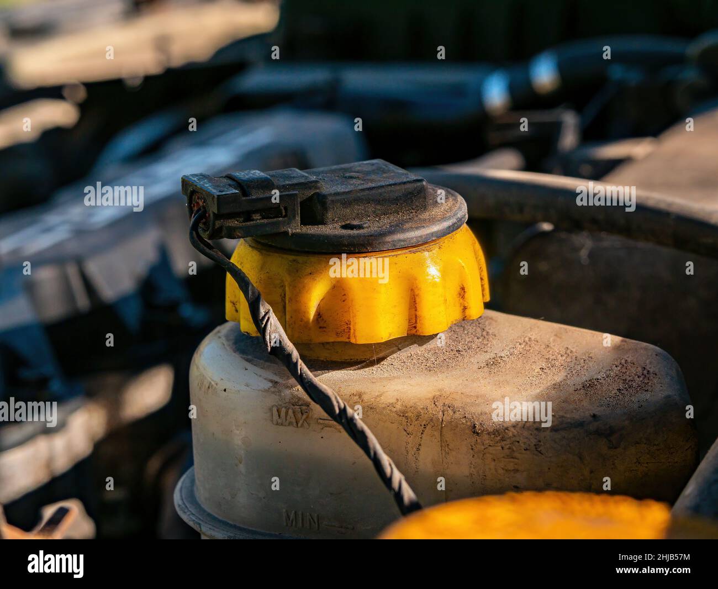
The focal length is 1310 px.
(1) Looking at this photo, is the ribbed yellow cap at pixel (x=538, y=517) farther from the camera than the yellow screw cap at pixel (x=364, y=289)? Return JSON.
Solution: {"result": false}
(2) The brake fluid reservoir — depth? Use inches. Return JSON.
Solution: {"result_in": 12.9}
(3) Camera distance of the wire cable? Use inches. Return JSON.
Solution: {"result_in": 11.7}
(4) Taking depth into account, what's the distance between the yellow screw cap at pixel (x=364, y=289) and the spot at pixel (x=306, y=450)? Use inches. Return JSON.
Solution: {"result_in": 1.6}
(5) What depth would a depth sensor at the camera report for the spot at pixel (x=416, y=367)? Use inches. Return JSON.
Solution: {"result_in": 12.9}
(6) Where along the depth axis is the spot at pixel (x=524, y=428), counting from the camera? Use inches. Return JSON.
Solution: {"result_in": 12.2}
